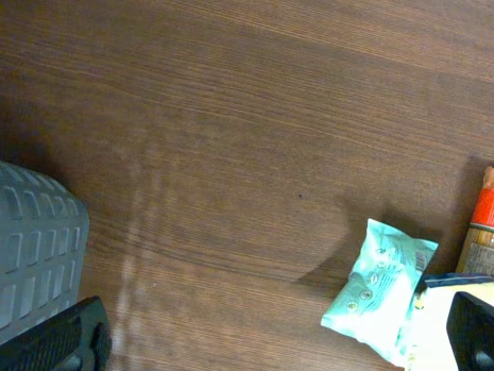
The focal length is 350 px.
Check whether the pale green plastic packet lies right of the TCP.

Yes

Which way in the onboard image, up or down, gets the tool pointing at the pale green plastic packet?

Down

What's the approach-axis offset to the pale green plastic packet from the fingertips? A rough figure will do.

0.18 meters

